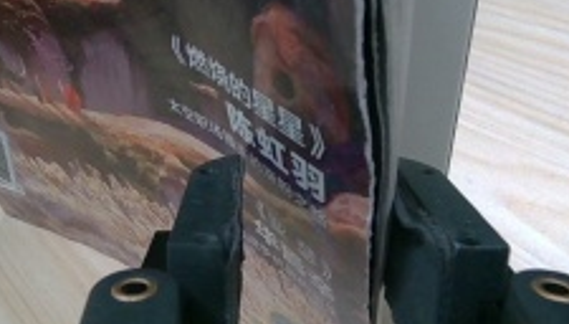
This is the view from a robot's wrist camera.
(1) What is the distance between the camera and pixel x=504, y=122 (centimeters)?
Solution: Looks like 25.3 centimeters.
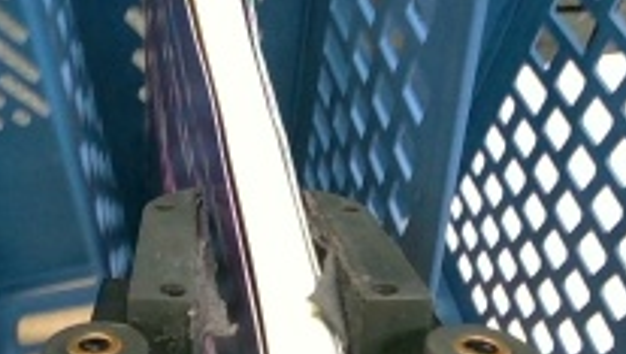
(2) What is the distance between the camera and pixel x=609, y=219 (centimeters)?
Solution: Looks like 24.9 centimeters.
